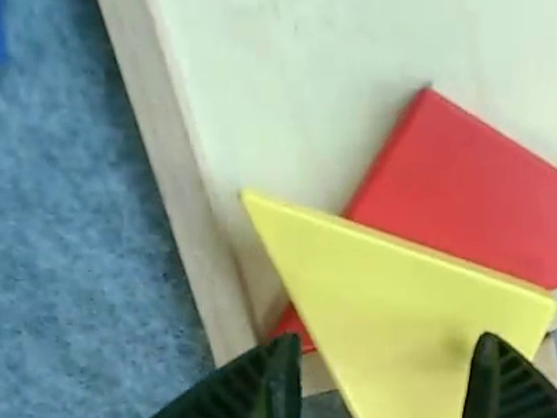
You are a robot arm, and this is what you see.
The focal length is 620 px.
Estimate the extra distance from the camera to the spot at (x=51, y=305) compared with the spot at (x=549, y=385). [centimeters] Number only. 4.5
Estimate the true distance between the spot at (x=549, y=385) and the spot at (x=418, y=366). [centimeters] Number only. 2.8
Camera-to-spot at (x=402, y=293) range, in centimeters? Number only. 11.7
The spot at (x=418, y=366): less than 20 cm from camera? yes
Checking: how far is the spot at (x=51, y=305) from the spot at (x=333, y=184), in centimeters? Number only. 6.8
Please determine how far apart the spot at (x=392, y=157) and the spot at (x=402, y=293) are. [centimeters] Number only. 2.8
